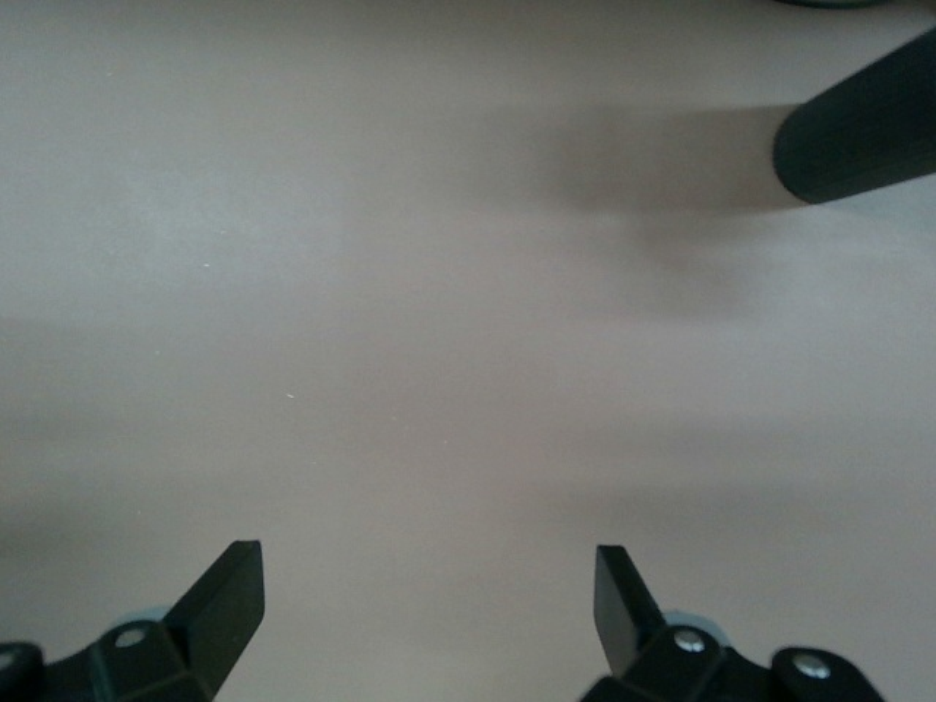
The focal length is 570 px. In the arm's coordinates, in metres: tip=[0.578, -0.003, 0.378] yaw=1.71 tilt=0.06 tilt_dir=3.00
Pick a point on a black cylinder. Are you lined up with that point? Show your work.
Black cylinder: at (863, 138)
Going straight down, the gripper lands at: (450, 392)
Gap right in the image ≈ 0.299 m
Gap up in the image ≈ 0.196 m
Image right, in the arm's axes = (cos(yaw), sin(yaw)) = (cos(1.71), sin(1.71)) = (-0.139, 0.990)
Image up, in the arm's axes = (-sin(yaw), cos(yaw)) = (-0.990, -0.139)
Move = gap right * image right + gap up * image up = 0.299 * (-0.139, 0.990) + 0.196 * (-0.990, -0.139) = (-0.236, 0.269) m
Goal = tip + move = (0.578, -0.003) + (-0.236, 0.269) = (0.342, 0.266) m
Distance to move = sqrt((-0.236)^2 + 0.269^2) = 0.358 m
Lined up (within 0.02 m)? 0.358 >= 0.02, so no
